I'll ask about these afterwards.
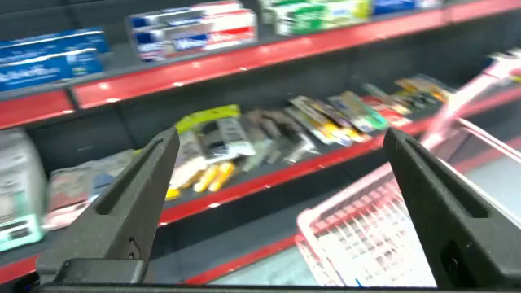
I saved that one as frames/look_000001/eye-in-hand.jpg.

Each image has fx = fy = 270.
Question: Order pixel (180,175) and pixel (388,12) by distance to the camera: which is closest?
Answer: Pixel (388,12).

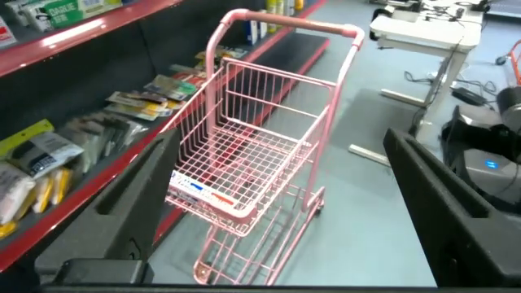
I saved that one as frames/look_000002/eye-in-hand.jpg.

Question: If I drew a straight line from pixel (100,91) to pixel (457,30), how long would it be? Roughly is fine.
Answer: About 58 inches.

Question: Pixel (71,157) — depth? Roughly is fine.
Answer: About 33 inches.

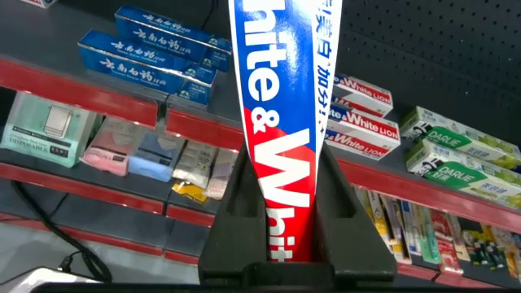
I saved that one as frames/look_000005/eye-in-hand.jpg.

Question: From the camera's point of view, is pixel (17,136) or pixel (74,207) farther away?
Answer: Pixel (74,207).

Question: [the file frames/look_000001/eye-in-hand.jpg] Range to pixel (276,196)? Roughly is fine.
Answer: About 47 inches.

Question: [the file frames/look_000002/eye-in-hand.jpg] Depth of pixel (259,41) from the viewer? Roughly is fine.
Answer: About 60 inches.

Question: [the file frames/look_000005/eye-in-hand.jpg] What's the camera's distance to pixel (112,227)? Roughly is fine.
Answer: About 40 inches.

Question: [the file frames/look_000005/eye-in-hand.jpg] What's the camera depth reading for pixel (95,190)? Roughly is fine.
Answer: About 28 inches.

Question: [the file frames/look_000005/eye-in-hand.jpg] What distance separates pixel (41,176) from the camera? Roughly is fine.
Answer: About 28 inches.

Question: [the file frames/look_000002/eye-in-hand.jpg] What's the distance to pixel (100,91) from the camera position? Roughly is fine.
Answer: About 44 inches.

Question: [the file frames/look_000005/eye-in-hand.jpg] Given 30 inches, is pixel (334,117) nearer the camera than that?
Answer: Yes.

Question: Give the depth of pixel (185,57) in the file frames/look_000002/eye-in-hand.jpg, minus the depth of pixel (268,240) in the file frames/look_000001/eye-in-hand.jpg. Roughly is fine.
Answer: 15 inches.

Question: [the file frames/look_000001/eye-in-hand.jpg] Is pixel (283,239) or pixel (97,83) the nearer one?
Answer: Pixel (97,83).

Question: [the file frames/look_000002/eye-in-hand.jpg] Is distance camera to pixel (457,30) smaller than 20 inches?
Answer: No.

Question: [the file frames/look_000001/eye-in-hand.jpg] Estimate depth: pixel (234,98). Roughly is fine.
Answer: About 38 inches.

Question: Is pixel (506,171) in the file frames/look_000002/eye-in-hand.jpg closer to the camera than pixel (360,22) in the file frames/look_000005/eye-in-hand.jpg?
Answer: No.

